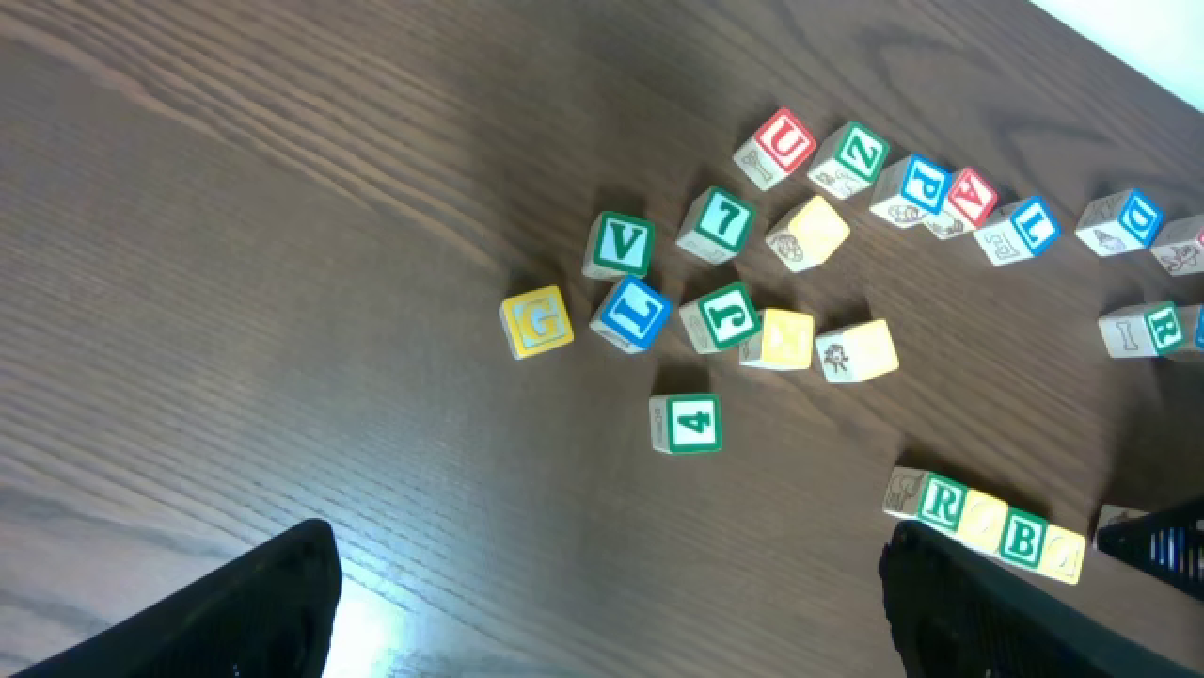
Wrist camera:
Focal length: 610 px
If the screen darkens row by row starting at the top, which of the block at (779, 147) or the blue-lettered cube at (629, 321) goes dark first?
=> The block
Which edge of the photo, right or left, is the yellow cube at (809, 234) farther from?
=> Left
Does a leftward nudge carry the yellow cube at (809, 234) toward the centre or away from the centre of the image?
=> Toward the centre
